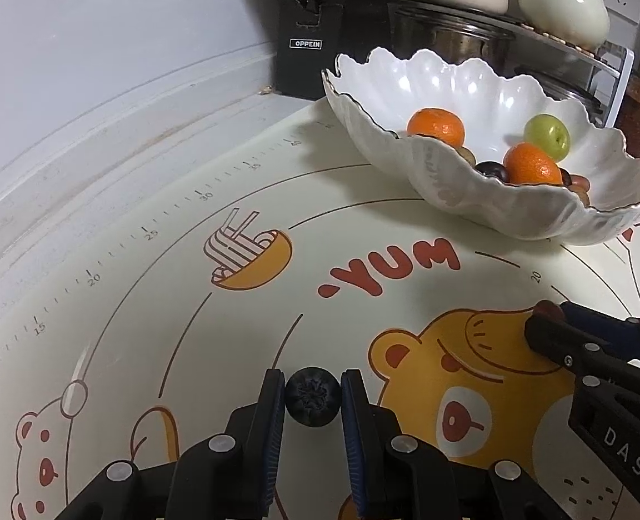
Input: depth of the dark blueberry at column 311, row 396
I need it in centimeters. Answer in a sentence.
Output: In camera coordinates, the dark blueberry at column 311, row 396 has a depth of 10.9 cm.
Input: depth of the surface at column 271, row 402
I need it in centimeters. Answer in a sentence.
Output: In camera coordinates, the surface at column 271, row 402 has a depth of 9.2 cm.
Input: depth of the surface at column 253, row 343
I need it in centimeters. Answer in a sentence.
Output: In camera coordinates, the surface at column 253, row 343 has a depth of 15.6 cm.
Input: depth of the surface at column 130, row 214
I need it in centimeters. Answer in a sentence.
Output: In camera coordinates, the surface at column 130, row 214 has a depth of 22.8 cm.
Input: depth of the surface at column 58, row 383
I need it in centimeters. Answer in a sentence.
Output: In camera coordinates, the surface at column 58, row 383 has a depth of 13.4 cm.
Input: depth of the surface at column 484, row 476
I need it in centimeters. Answer in a sentence.
Output: In camera coordinates, the surface at column 484, row 476 has a depth of 6.3 cm.
Input: Estimate, in the real 3D scene, the distance from the dark blueberry at column 311, row 396 to the surface at column 58, row 383. I need it in centimeters. Answer in a sentence.
Output: From the dark blueberry at column 311, row 396 to the surface at column 58, row 383 it is 14.0 cm.
